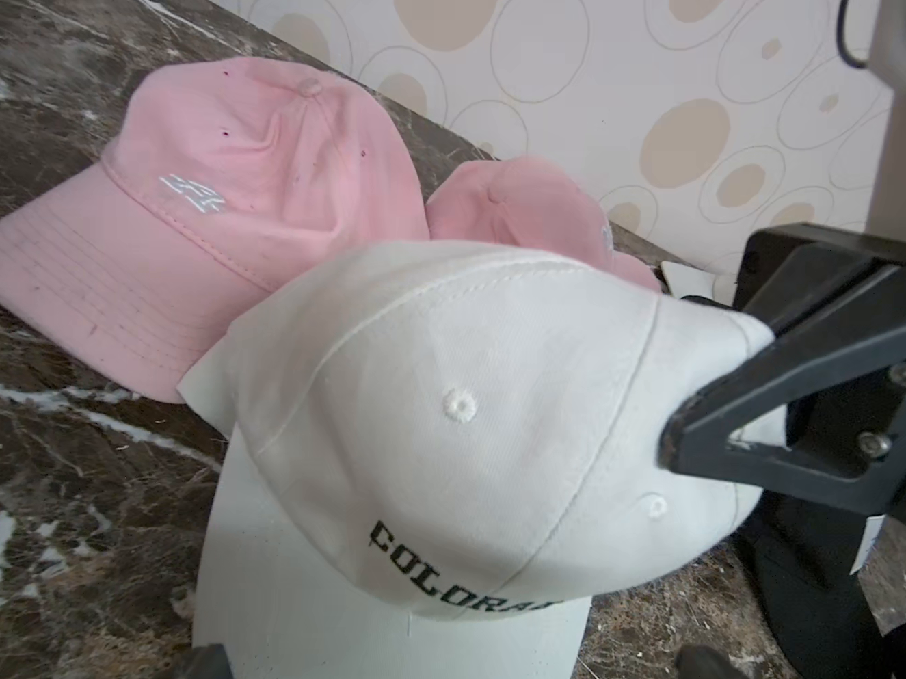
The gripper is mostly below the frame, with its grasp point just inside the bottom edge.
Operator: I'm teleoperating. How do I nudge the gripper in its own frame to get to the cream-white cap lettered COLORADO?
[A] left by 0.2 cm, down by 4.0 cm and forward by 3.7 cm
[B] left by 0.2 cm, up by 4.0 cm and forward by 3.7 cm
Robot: B
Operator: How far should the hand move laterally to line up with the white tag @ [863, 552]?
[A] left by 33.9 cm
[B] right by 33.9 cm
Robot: B
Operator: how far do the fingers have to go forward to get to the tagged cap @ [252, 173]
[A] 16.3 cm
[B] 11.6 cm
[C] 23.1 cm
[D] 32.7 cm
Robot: C
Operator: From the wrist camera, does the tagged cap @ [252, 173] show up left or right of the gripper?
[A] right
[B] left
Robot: B
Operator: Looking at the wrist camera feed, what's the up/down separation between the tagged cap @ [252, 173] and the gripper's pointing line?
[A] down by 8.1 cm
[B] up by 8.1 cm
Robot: B
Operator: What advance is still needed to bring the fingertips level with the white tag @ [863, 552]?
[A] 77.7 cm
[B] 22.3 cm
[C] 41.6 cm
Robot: B
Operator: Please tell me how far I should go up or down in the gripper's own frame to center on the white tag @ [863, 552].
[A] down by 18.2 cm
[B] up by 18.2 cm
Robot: A
